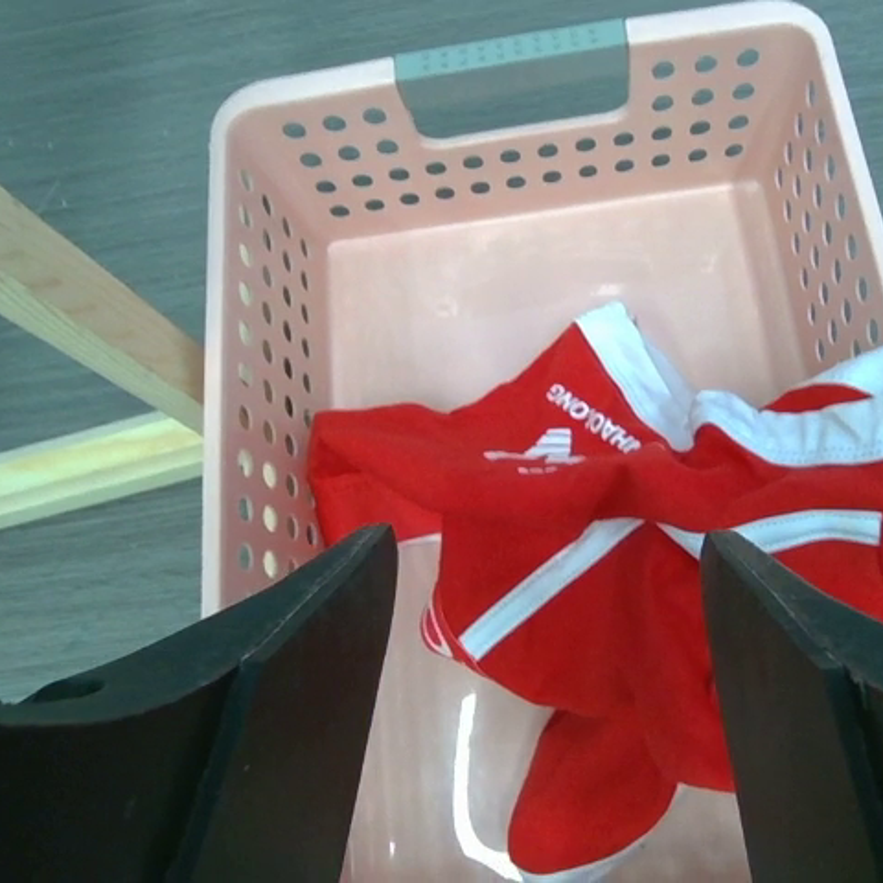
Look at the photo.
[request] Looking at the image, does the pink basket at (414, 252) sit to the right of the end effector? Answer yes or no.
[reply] No.
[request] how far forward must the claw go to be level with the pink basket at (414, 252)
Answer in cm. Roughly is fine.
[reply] Roughly 20 centimeters.
